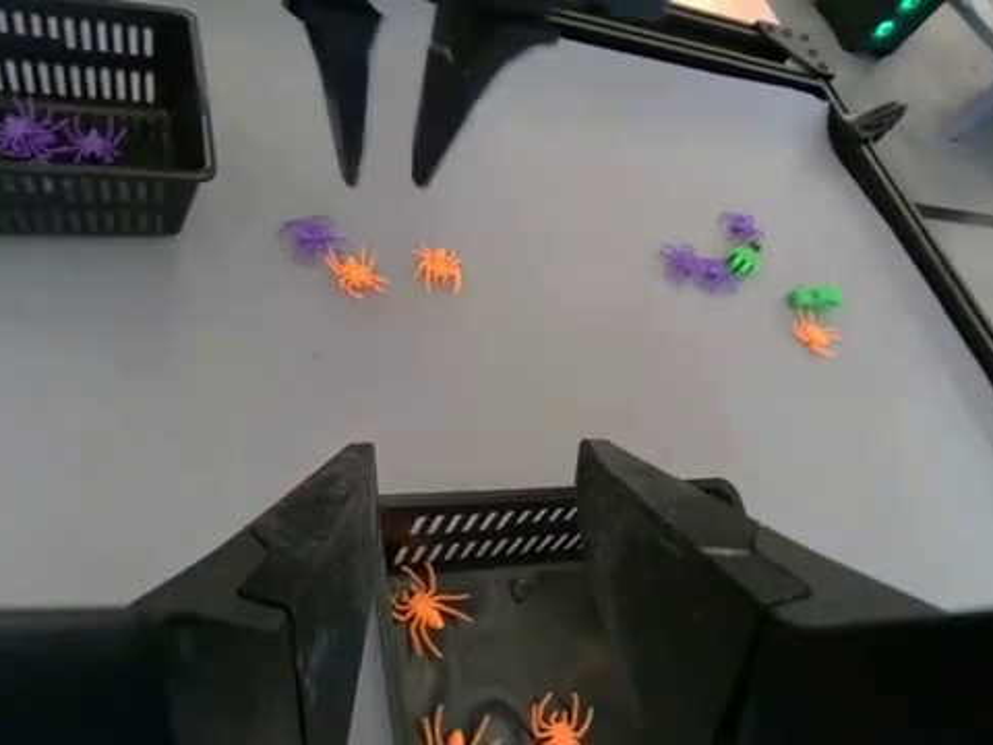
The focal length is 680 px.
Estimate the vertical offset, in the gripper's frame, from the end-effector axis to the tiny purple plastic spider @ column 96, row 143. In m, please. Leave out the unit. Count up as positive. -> 0.045
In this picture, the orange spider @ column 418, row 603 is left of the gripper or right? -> left
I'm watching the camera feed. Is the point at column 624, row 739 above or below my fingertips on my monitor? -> below
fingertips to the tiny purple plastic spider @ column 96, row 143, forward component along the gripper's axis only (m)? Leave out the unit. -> 0.241
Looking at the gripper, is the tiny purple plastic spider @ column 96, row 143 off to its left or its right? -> left
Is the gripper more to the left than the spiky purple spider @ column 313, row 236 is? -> no
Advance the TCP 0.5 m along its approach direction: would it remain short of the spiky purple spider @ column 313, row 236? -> no
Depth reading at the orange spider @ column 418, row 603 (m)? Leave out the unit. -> 0.251
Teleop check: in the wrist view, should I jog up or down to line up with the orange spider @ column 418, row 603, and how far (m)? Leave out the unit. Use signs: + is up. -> -0.113
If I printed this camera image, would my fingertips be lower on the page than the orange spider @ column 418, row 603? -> no
